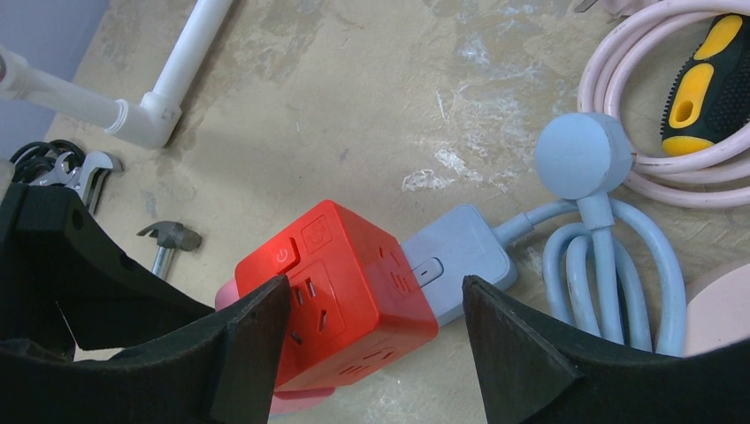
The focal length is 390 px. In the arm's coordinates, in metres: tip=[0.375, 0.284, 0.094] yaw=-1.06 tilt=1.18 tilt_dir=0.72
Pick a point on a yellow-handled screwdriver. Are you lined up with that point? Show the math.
Yellow-handled screwdriver: at (707, 114)
Where the gripper would land, going straight down: (377, 285)
Error right in the image ≈ 0.126 m
Error up in the image ≈ 0.065 m
Image right, in the arm's axes = (cos(yaw), sin(yaw)) = (cos(-1.06), sin(-1.06)) = (0.489, -0.872)
Image up, in the arm's axes = (-sin(yaw), cos(yaw)) = (0.872, 0.489)
Move = error right × image right + error up × image up = 0.126 × (0.489, -0.872) + 0.065 × (0.872, 0.489) = (0.118, -0.078) m
Goal = tip + move = (0.375, 0.284) + (0.118, -0.078) = (0.493, 0.206) m
Length of the move = √(0.118² + (-0.078)²) = 0.141 m
Lined up (within 0.02 m)? 0.141 ≥ 0.02, so no
